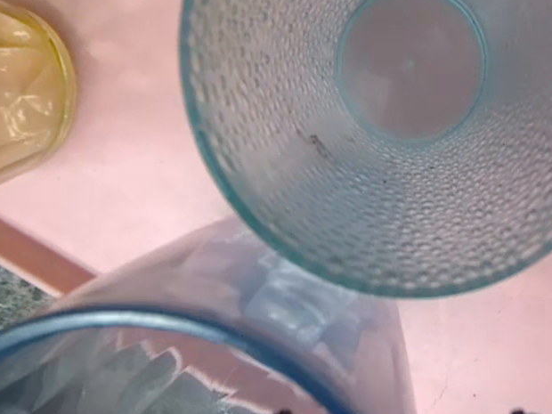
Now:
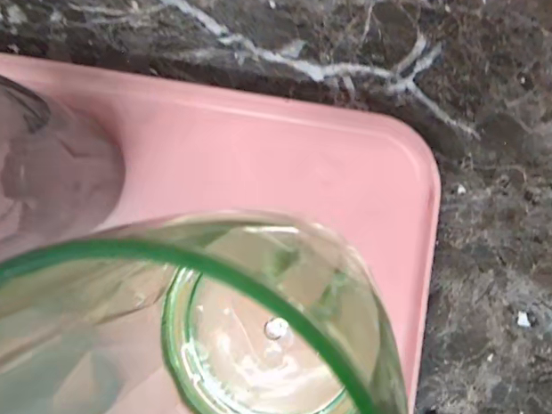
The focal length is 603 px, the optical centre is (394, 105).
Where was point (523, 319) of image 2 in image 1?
out of view
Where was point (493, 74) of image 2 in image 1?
out of view
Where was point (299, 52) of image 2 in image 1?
out of view
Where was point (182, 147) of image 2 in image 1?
out of view
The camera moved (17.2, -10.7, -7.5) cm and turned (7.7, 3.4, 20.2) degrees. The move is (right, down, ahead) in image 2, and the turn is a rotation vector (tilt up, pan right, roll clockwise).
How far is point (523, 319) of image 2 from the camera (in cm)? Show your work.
Match in image 1: out of view, so can't triangulate
Depth by eye: about 30.3 cm
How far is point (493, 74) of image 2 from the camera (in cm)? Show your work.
Match in image 1: out of view, so can't triangulate
Depth by eye: about 31.4 cm
